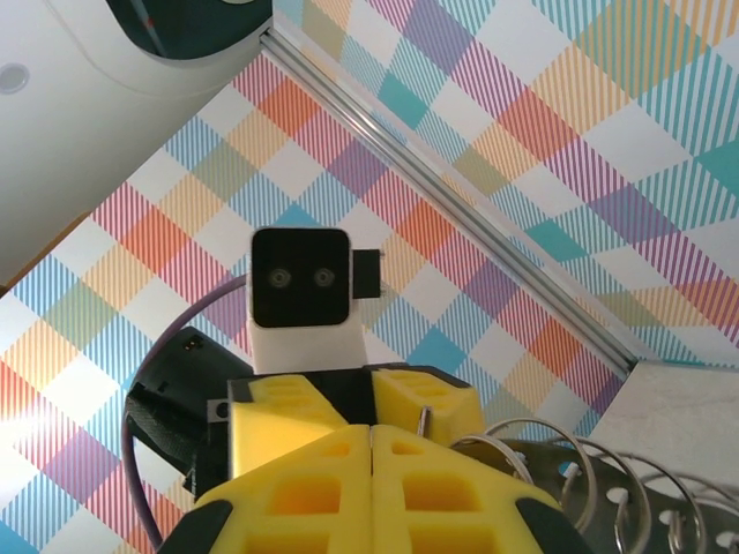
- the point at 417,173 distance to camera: 865 mm
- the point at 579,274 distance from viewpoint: 794 mm
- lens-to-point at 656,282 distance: 664 mm
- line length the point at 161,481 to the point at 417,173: 702 mm
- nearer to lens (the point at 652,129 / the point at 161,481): the point at 652,129
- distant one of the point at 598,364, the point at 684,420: the point at 598,364
